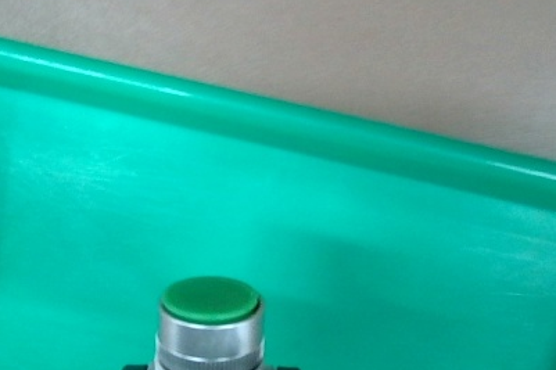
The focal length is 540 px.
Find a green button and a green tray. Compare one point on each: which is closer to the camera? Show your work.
Green button: at (204, 300), depth ≈ 13.9 cm
Green tray: at (476, 302), depth ≈ 24.9 cm
Compare the depths: 13.9 < 24.9
Closer: green button
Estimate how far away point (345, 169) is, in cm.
23.9
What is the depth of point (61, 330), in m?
0.27
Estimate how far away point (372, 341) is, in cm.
25.7
